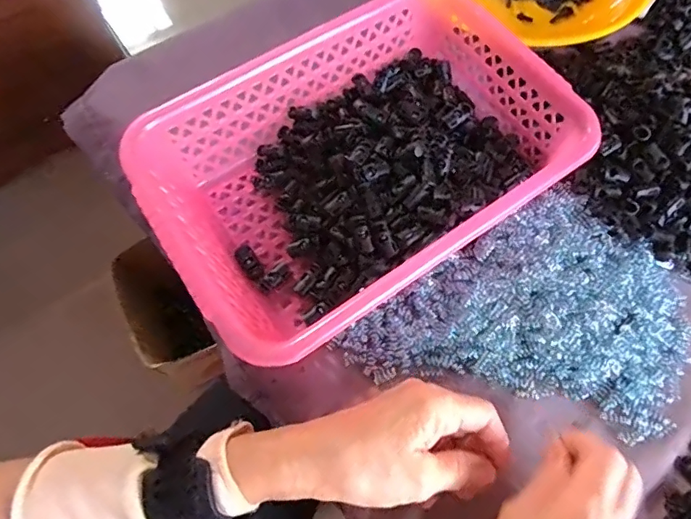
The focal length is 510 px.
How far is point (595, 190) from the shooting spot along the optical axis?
0.383 meters

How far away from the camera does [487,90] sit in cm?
43.2

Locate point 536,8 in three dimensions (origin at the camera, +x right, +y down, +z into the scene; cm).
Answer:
(19.4, -25.4, 49.0)

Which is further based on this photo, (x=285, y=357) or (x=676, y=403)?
(x=676, y=403)

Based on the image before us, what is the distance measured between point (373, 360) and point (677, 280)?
9.65 inches

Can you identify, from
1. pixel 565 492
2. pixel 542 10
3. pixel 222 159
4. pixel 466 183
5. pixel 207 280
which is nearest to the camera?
pixel 565 492

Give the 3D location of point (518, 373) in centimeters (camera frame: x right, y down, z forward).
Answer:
(12.5, 8.2, 36.2)

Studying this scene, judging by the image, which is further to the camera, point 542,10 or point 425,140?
point 542,10

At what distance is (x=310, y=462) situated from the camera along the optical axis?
0.894 feet

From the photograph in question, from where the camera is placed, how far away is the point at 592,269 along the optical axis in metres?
0.370

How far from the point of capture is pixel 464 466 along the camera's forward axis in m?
0.300

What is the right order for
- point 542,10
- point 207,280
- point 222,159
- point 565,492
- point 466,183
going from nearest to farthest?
1. point 565,492
2. point 207,280
3. point 466,183
4. point 222,159
5. point 542,10

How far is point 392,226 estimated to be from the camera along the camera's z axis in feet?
1.187

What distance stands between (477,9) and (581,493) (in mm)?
364

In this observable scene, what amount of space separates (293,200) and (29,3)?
65.3 cm

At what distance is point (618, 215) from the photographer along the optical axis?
1.233ft

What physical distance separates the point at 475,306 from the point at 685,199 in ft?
0.612

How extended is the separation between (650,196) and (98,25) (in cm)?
88.5

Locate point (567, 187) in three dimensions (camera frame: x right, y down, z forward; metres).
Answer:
(0.178, -0.058, 0.393)

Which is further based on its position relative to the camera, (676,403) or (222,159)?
(222,159)

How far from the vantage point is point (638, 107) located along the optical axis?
388 millimetres

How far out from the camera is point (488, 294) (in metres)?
0.369

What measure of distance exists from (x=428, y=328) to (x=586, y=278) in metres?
0.124
